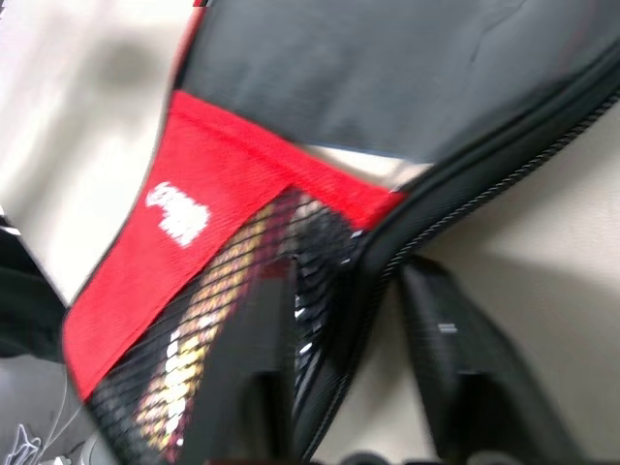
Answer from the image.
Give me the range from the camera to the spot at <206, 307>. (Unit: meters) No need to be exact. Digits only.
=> 0.12
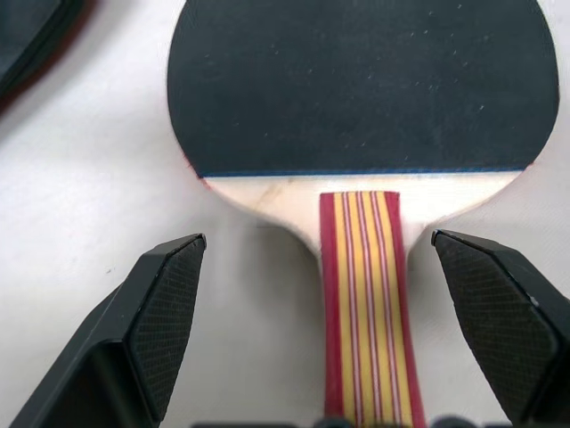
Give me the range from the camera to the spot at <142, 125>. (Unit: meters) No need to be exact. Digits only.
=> 0.15
